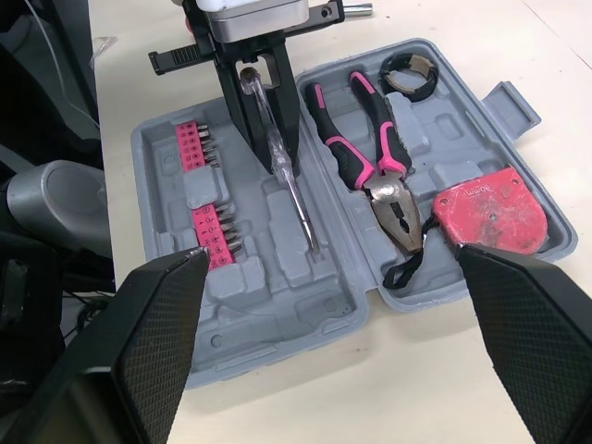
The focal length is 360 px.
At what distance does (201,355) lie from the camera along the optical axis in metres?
0.207

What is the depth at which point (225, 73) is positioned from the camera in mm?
212

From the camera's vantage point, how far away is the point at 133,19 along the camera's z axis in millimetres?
379

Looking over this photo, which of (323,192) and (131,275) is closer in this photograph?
(131,275)

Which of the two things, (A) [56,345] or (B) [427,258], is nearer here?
(B) [427,258]

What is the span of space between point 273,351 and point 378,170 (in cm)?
13.7

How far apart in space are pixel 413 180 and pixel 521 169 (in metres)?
0.067

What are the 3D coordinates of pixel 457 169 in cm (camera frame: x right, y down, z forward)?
(10.3, -3.6, 23.5)

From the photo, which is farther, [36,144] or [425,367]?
[36,144]

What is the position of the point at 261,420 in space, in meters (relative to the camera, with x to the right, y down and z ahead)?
(-0.020, 0.105, 0.194)

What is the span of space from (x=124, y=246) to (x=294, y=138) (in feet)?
0.466

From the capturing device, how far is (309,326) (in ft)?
0.687

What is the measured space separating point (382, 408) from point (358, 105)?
0.685 feet

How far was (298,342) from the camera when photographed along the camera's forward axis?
0.656 ft

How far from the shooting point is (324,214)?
0.755 feet

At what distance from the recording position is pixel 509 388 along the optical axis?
7.8 centimetres

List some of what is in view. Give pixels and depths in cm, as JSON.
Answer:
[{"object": "tape measure", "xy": [489, 213], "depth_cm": 21.5}]

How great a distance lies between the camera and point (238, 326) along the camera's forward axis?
0.216 metres
